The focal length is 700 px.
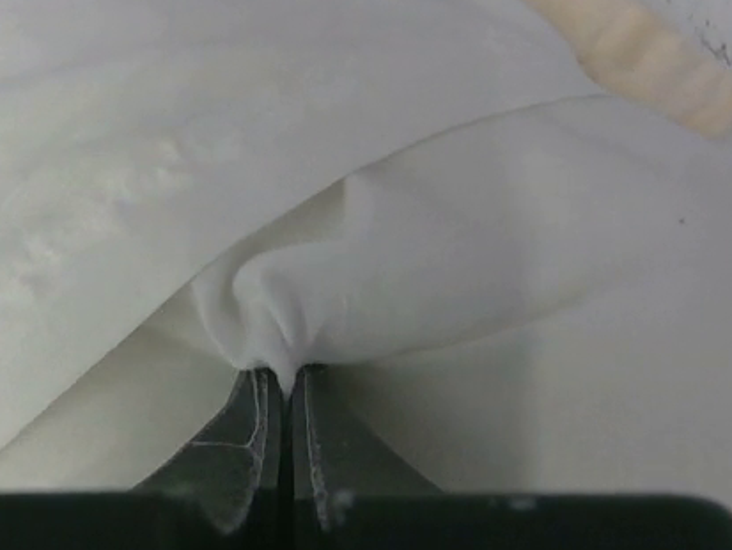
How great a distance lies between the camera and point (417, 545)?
34 millimetres

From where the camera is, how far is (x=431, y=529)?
0.112 feet

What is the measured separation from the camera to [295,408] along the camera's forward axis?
0.110m

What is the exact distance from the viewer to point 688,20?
0.344m

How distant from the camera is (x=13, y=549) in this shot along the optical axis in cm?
3.2

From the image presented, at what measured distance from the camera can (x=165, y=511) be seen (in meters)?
0.036

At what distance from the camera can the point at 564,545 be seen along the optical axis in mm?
34

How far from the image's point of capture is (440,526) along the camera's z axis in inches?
1.36

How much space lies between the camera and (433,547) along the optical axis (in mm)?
34
